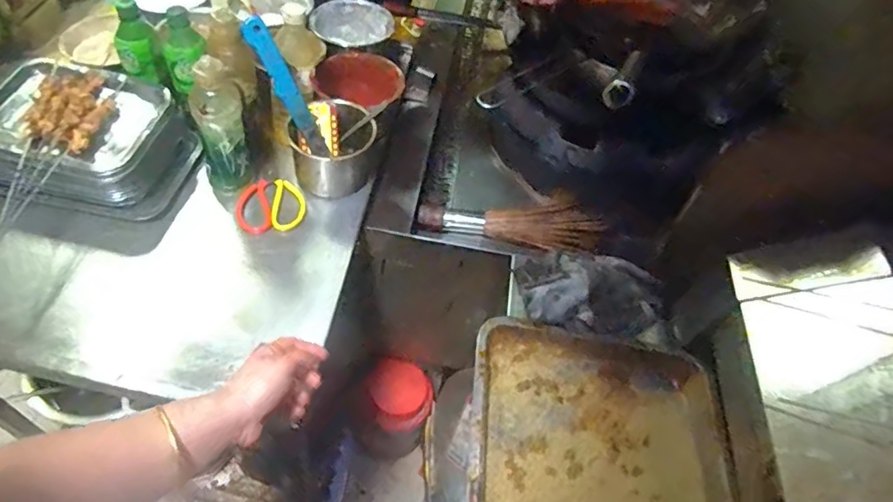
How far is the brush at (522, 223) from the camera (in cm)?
82.9
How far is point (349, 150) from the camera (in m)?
0.765
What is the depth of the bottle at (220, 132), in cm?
74.5
